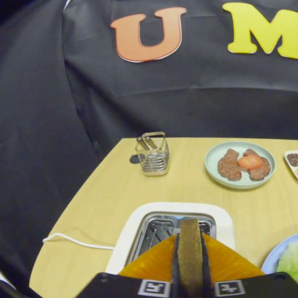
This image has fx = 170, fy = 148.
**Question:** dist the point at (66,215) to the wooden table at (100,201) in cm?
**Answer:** 12 cm

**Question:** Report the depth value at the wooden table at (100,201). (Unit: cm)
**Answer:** 44 cm

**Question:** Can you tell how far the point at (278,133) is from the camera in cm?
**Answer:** 60 cm

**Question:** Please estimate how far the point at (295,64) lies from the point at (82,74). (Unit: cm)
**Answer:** 94 cm

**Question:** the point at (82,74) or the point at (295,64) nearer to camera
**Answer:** The point at (295,64)

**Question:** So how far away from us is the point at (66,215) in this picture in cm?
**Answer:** 41 cm

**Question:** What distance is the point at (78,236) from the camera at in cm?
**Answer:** 34 cm

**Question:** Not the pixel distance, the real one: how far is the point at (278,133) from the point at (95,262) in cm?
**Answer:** 84 cm

